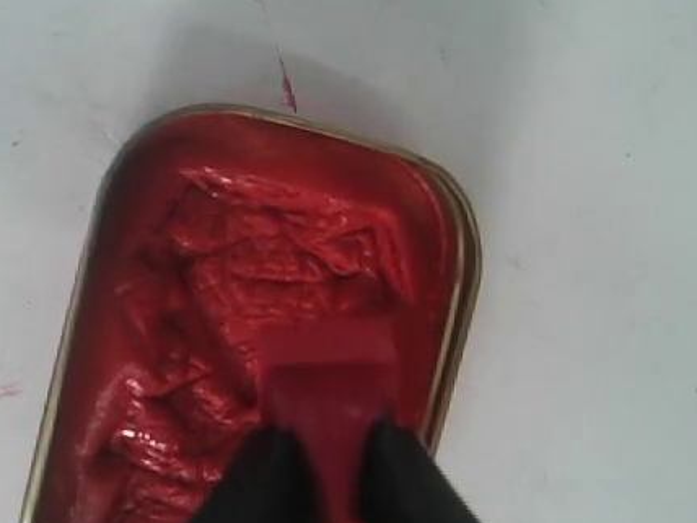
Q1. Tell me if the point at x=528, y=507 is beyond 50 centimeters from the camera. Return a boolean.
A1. false

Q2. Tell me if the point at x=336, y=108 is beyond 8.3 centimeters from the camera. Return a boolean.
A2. true

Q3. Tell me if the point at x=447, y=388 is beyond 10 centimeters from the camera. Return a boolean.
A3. true

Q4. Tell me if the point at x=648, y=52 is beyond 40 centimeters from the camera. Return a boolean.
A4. false

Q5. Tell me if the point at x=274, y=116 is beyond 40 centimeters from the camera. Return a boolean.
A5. false

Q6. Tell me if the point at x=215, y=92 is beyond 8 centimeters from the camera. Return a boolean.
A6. true

